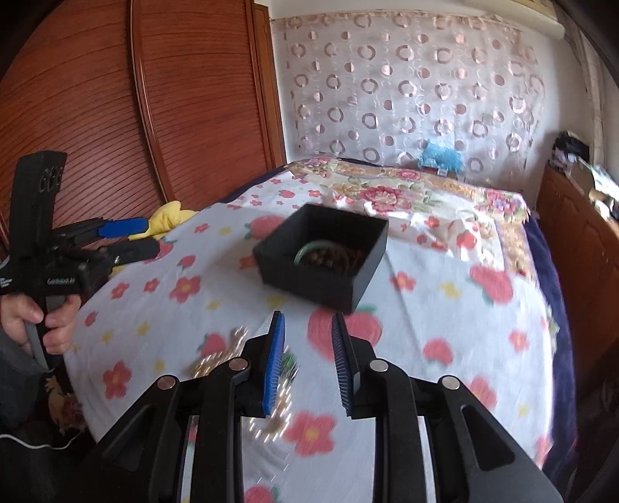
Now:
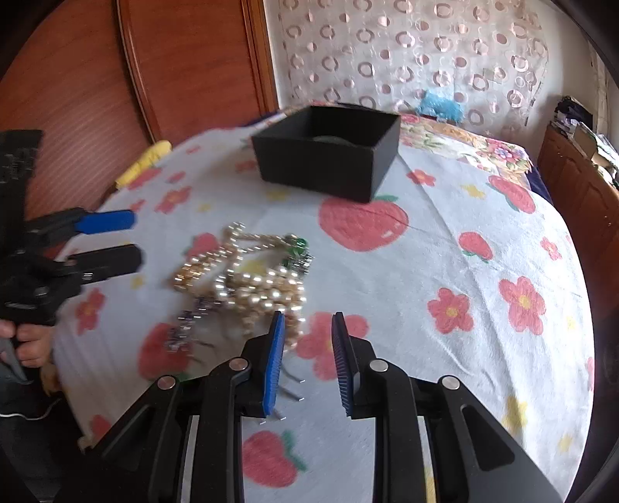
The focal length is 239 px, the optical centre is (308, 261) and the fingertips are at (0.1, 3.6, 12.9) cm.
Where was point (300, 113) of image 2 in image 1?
[297, 214]
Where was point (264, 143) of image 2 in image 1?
[262, 259]
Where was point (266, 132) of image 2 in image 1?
[265, 245]
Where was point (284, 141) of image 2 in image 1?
[279, 262]
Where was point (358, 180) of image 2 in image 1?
[341, 300]
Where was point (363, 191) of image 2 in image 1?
[345, 308]
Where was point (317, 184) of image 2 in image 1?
[308, 296]
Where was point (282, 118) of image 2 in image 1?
[280, 224]
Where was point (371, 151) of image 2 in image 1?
[351, 282]
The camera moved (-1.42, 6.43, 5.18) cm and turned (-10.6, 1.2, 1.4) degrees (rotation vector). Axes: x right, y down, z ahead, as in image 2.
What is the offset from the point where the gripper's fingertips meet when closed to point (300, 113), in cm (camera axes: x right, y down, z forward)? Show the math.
In image 1: (297, 214)
Lens distortion: too large to triangulate
Estimated depth ≈ 26.5 cm
Right of the camera ≈ -1.0 cm
Down from the camera ≈ -19.1 cm
Offset = (right, down, depth) - fingertips = (-1.0, -19.1, 26.5) - (0.1, 3.6, 12.9) = (-1.1, -22.7, 13.6) cm
Between the fingers? no
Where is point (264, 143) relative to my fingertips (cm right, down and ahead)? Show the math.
In image 1: (262, 259)
Lens distortion: too large to triangulate
Estimated depth ≈ 21.3 cm
Right of the camera ≈ -4.4 cm
Down from the camera ≈ -11.7 cm
Offset = (right, down, depth) - fingertips = (-4.4, -11.7, 21.3) - (0.1, 3.6, 12.9) = (-4.5, -15.3, 8.4) cm
Between the fingers? no
